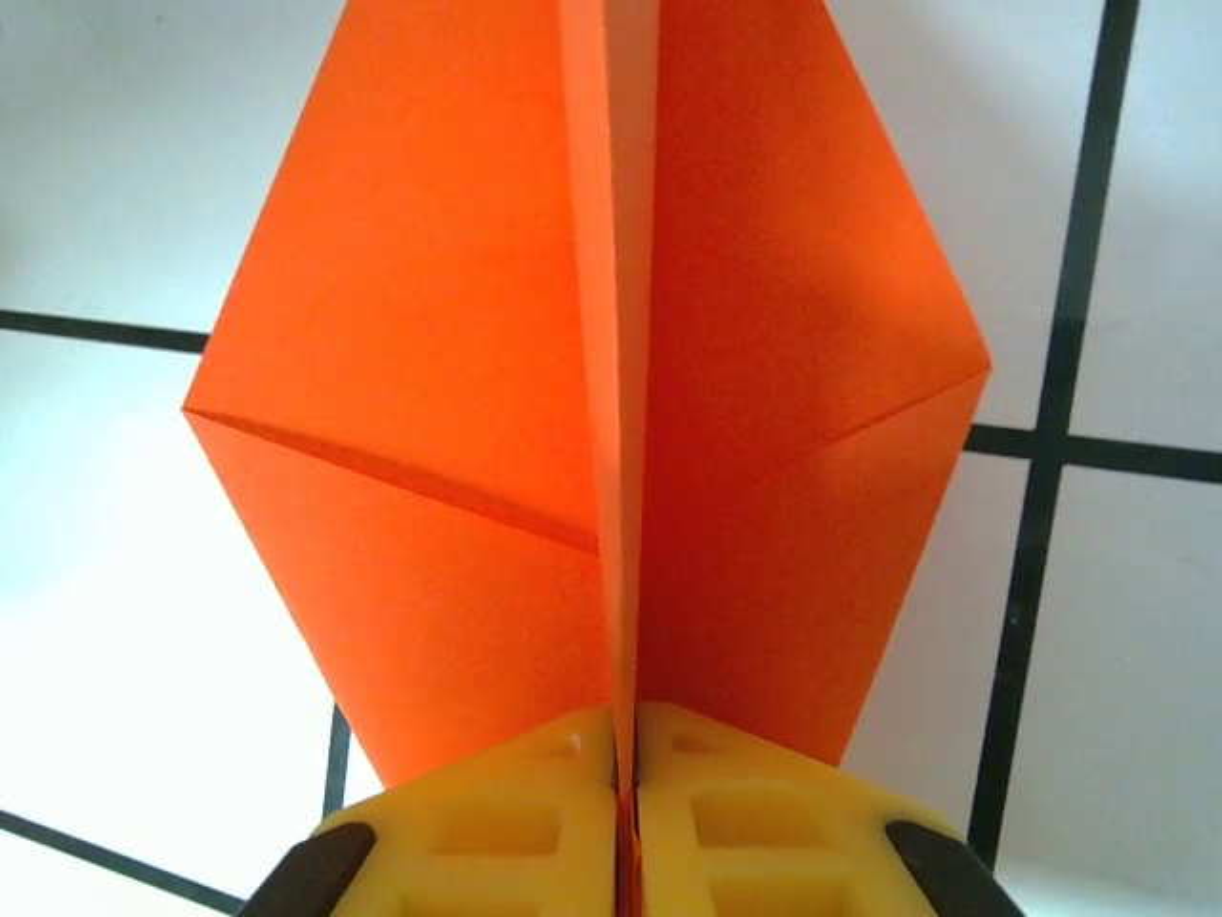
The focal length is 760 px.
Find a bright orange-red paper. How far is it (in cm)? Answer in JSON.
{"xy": [434, 419], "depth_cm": 8.4}
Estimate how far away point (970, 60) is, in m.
0.10
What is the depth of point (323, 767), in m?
0.13
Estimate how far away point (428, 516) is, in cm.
8.5
